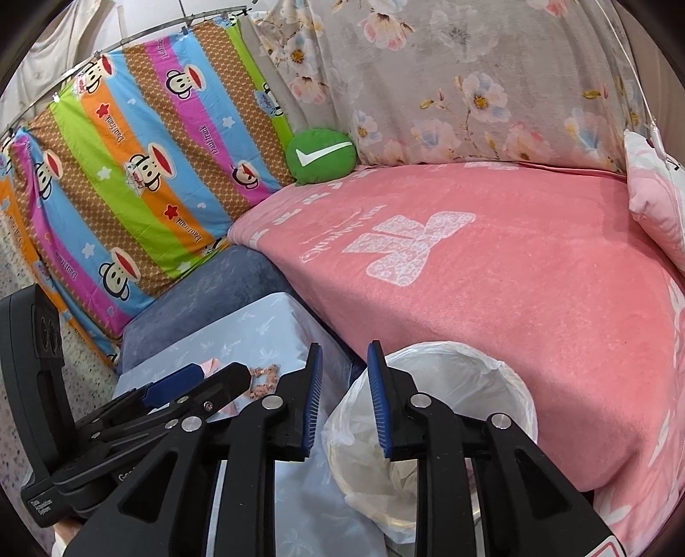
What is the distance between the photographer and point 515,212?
471mm

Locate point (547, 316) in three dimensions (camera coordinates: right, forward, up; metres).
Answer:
(0.270, 0.276, -0.037)

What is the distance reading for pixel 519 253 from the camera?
38.2 centimetres

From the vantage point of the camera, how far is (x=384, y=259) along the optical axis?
504mm

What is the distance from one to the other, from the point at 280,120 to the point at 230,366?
4.447 ft

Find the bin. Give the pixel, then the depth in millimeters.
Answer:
(492, 377), 294 millimeters

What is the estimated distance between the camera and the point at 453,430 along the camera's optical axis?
2.59 inches

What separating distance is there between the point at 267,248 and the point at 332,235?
0.261 meters

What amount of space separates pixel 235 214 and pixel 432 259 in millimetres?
997

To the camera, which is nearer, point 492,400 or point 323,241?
point 492,400

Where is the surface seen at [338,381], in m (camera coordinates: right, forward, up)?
(-0.013, 0.541, -0.198)

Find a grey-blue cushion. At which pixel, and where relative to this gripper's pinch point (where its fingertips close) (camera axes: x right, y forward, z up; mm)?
[213, 300], offset (-441, 691, -3)

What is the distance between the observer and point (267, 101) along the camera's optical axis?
40.59 inches

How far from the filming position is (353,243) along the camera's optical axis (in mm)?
606

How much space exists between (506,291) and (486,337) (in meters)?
0.089

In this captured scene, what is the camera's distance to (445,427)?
67 mm

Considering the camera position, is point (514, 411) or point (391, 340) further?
point (391, 340)

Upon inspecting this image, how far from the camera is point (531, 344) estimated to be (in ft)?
0.861

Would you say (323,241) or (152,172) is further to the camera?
(152,172)
